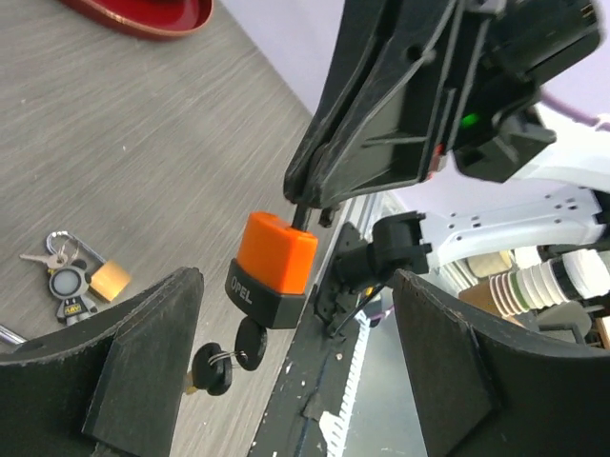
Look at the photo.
true distance the spare key @ column 213, row 371 to the orange padlock @ column 272, row 270: 3 inches.
the point at column 74, row 148 vs the orange padlock @ column 272, row 270 depth delta: 8 inches.
nearer item, the spare key @ column 213, row 371 vs the point at column 315, row 309: The spare key @ column 213, row 371.
estimated depth of the point at column 477, row 414: 3 inches.
sensor-to-point at column 480, row 63 distance: 10 inches.
the point at column 59, row 141 depth value: 14 inches.
line length the point at column 74, row 148 to the point at column 494, row 371: 16 inches.
the point at column 586, row 251 vs the point at column 494, row 371 nearer: The point at column 494, row 371.
